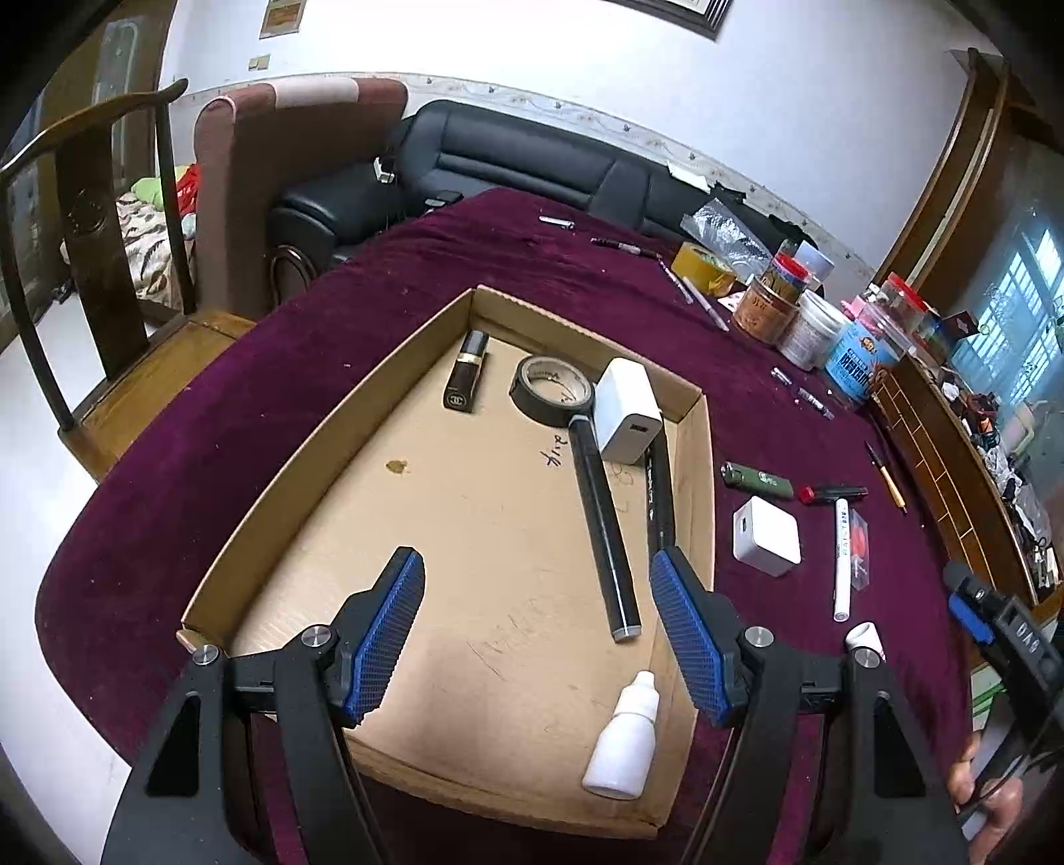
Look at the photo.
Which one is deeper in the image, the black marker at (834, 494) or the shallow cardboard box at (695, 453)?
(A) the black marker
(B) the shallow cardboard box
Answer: A
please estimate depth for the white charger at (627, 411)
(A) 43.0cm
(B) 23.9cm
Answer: B
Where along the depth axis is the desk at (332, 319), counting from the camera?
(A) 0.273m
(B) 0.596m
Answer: A
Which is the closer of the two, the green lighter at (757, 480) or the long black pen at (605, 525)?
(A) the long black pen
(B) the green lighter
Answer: A
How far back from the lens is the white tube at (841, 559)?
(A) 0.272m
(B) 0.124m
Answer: A
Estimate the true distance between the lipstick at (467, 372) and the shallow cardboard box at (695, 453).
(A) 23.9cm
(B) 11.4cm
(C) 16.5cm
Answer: C
